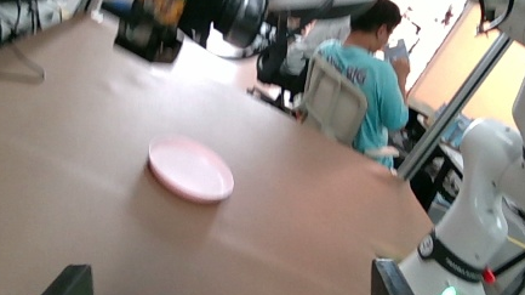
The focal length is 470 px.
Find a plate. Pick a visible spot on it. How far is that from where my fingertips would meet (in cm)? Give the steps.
Where the fingertips would meet: pixel (235, 270), depth ≈ 16.4 cm
Plate: pixel (183, 165), depth ≈ 96.7 cm
Forward = object depth - fingertip depth = 96.7 - 16.4 = 80.3 cm
Right of the fingertips ≈ -15.6 cm
Down from the fingertips ≈ 8.7 cm
Distance = sqrt(forward^2 + right^2 + down^2) = sqrt(80.3^2 + (-15.6)^2 + 8.7^2) = 82.3 cm
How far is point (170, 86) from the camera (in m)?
1.347
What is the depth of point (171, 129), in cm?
112.0
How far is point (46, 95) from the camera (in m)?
0.964
